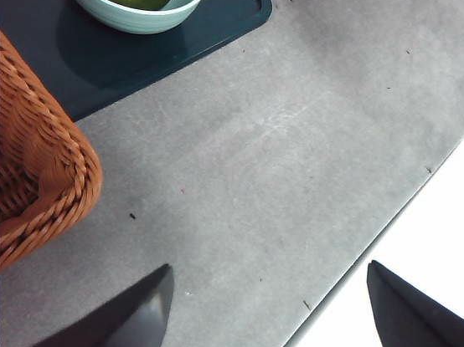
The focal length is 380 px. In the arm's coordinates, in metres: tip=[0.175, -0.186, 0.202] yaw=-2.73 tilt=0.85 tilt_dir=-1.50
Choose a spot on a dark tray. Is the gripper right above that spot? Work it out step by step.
Dark tray: at (91, 64)
Going straight down, the gripper lands at: (186, 320)
Gap right in the image ≈ -0.095 m
Gap up in the image ≈ 0.189 m
Image right, in the arm's axes = (cos(yaw), sin(yaw)) = (cos(-2.73), sin(-2.73)) = (-0.916, -0.400)
Image up, in the arm's axes = (-sin(yaw), cos(yaw)) = (0.400, -0.916)
Move = gap right × image right + gap up × image up = -0.095 × (-0.916, -0.400) + 0.189 × (0.400, -0.916) = (0.163, -0.135) m
Goal = tip + move = (0.175, -0.186) + (0.163, -0.135) = (0.338, -0.321) m
Length of the move = √(0.163² + (-0.135)²) = 0.212 m
Lined up (within 0.02 m)? 0.212 ≥ 0.02, so no
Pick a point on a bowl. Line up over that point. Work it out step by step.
Bowl: at (130, 20)
Going straight down, the gripper lands at: (186, 320)
Gap right in the image ≈ -0.070 m
Gap up in the image ≈ 0.208 m
Image right, in the arm's axes = (cos(yaw), sin(yaw)) = (cos(-2.73), sin(-2.73)) = (-0.916, -0.400)
Image up, in the arm's axes = (-sin(yaw), cos(yaw)) = (0.400, -0.916)
Move = gap right × image right + gap up × image up = -0.070 × (-0.916, -0.400) + 0.208 × (0.400, -0.916) = (0.147, -0.163) m
Goal = tip + move = (0.175, -0.186) + (0.147, -0.163) = (0.322, -0.349) m
Length of the move = √(0.147² + (-0.163)²) = 0.219 m
Lined up already (within 0.02 m)? 0.219 ≥ 0.02, so no
